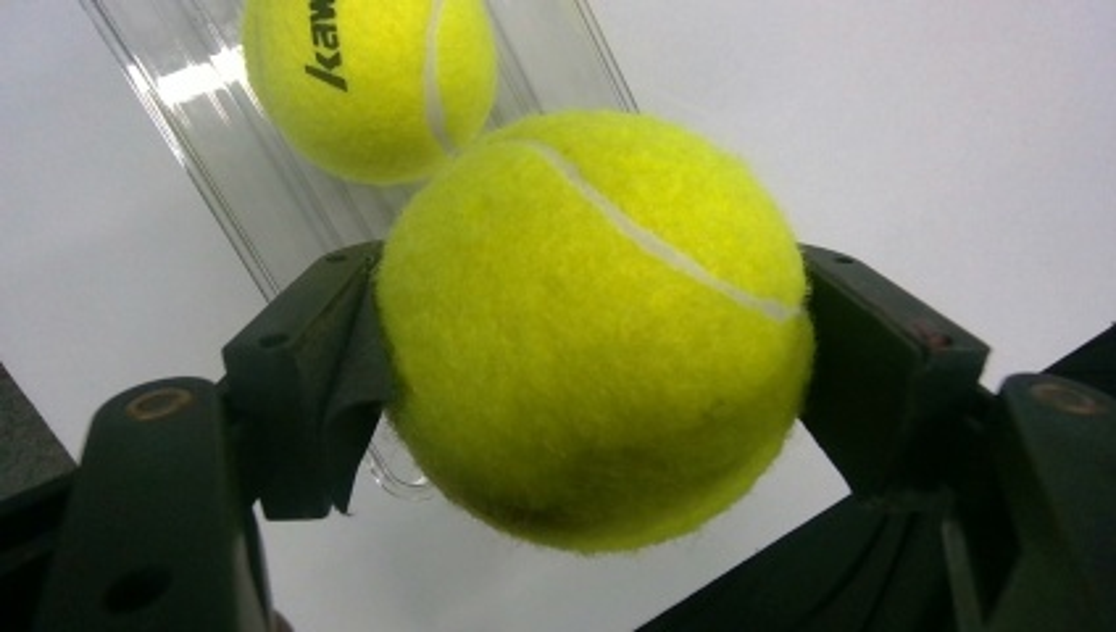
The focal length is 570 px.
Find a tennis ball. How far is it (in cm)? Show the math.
Location: (369, 69)
Opposite edges: (253, 92), (493, 92)
Size in pixels = 493 - 253 = 240 px
Real size ≈ 6.1 cm
Depth = focal length × real size / size in pixels = 570 × 6.1 / 240 = 14.5 cm
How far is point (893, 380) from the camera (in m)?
0.076
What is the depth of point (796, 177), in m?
0.229
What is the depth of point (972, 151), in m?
0.243
